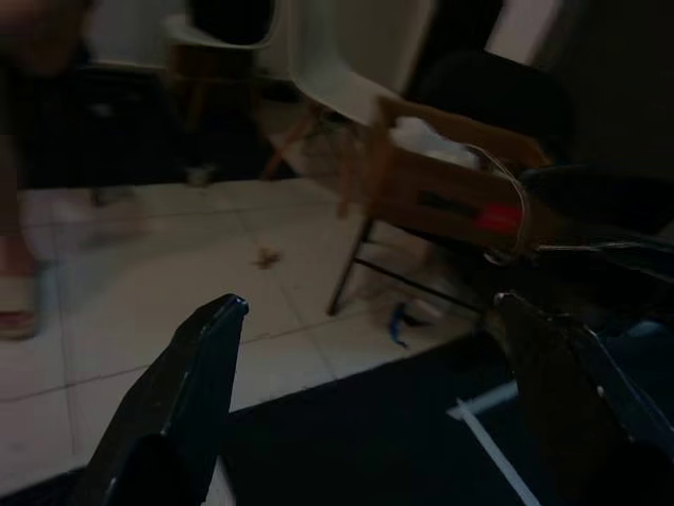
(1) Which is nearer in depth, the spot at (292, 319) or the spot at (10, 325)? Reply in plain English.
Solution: The spot at (10, 325), I think.
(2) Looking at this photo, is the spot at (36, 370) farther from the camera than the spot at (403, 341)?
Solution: no
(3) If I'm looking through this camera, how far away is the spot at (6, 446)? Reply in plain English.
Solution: Depth: 767 mm.
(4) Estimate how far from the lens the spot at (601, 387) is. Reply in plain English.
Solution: Roughly 72 mm from the viewpoint.
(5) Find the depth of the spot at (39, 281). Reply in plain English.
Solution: The camera is 1027 mm from the spot at (39, 281).
